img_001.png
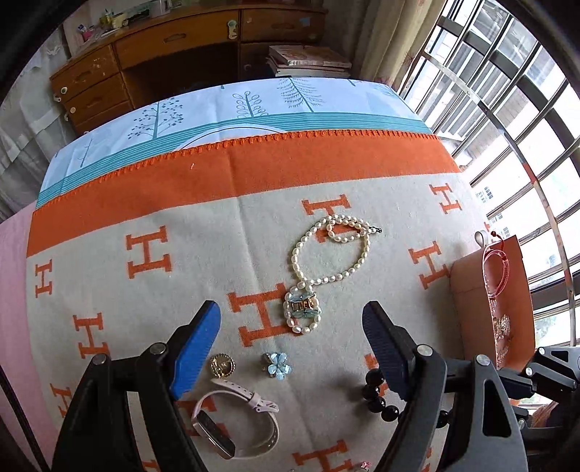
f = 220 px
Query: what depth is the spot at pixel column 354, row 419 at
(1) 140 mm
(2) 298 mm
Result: (1)
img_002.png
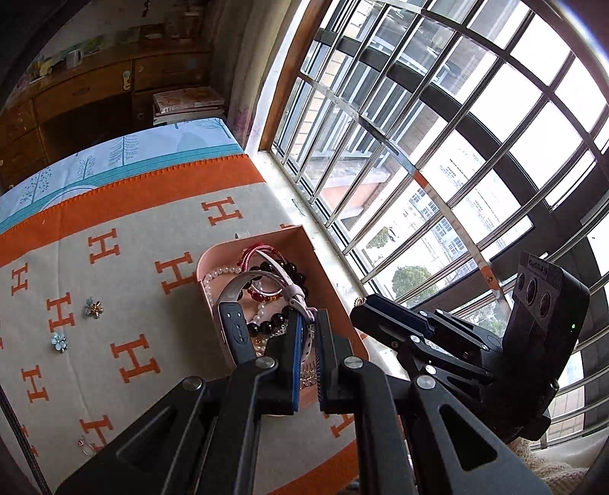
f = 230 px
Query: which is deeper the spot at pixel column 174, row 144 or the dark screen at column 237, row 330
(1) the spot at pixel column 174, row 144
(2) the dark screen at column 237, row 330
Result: (1)
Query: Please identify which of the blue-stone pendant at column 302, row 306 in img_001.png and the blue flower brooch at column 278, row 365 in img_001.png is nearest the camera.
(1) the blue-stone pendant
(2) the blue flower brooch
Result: (2)
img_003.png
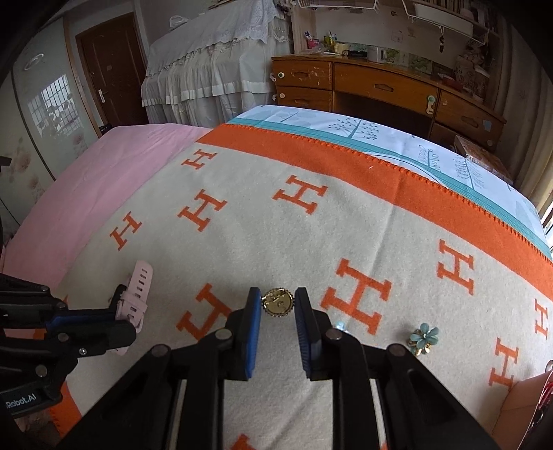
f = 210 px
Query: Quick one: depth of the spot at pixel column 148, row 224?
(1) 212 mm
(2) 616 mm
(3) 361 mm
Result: (1)
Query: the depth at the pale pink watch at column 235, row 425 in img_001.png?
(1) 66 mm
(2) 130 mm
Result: (2)
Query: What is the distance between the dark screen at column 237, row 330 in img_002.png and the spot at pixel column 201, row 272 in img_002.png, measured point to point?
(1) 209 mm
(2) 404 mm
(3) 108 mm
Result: (3)
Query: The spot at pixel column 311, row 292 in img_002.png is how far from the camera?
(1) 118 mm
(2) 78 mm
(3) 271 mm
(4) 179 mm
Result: (3)
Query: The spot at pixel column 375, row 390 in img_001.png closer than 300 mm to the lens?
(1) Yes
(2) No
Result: (1)
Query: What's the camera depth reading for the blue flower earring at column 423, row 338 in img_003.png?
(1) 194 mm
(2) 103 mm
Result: (2)
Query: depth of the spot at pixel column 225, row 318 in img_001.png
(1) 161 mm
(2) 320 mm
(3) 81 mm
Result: (1)
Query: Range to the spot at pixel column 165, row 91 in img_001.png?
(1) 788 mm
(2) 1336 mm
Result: (1)
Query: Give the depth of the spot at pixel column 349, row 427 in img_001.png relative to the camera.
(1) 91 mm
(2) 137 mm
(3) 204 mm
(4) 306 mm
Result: (2)
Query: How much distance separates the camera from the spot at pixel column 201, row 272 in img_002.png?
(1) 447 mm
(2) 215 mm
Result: (2)
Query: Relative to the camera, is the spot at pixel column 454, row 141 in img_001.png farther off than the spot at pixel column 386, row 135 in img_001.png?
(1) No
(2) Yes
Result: (2)
